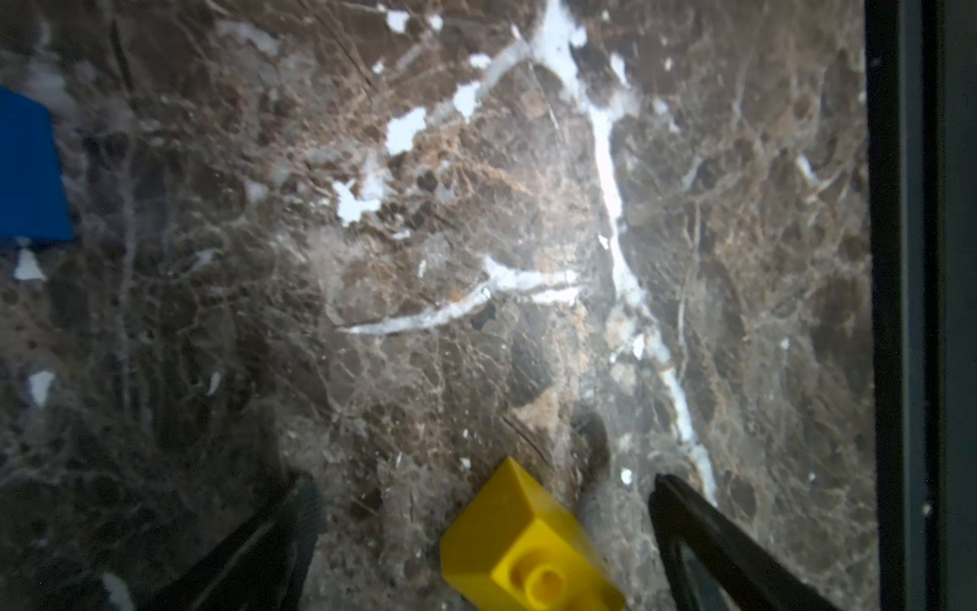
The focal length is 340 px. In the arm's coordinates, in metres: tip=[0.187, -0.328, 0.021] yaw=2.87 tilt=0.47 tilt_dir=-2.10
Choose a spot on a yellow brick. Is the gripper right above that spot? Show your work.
Yellow brick: pixel (522, 546)
Where the gripper would land: (479, 486)
Error right in the image ≈ 0.008 m
Error up in the image ≈ -0.002 m
Image right, in the arm's axes = (cos(yaw), sin(yaw)) = (cos(2.87), sin(2.87)) = (-0.963, 0.268)
Image up, in the arm's axes = (-sin(yaw), cos(yaw)) = (-0.268, -0.963)
Move = error right × image right + error up × image up = 0.008 × (-0.963, 0.268) + (-0.002) × (-0.268, -0.963) = (-0.007, 0.004) m
Goal = tip + move = (0.187, -0.328) + (-0.007, 0.004) = (0.180, -0.324) m
Length of the move = √((-0.007)² + 0.004²) = 0.008 m
Lined up (within 0.02 m)? 0.008 < 0.02, so yes
